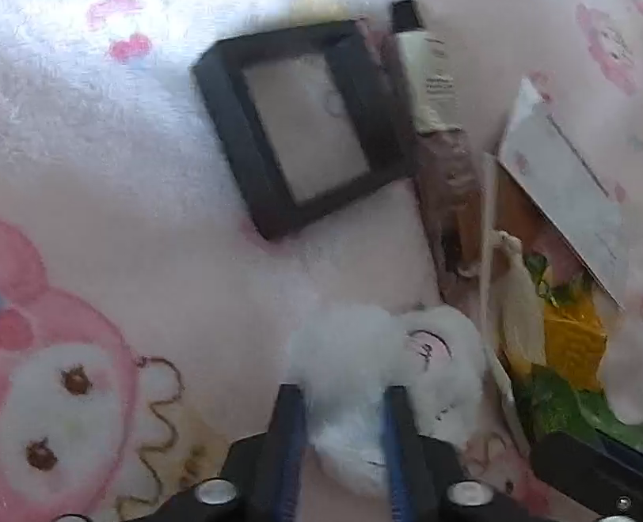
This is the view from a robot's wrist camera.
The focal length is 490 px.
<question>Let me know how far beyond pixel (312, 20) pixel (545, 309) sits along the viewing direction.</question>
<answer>Approx. 5.0 cm.</answer>
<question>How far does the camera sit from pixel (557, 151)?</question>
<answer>Approx. 27.3 cm.</answer>
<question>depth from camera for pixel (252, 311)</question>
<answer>Approx. 14.4 cm.</answer>
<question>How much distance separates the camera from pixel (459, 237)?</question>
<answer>Approx. 21.2 cm.</answer>
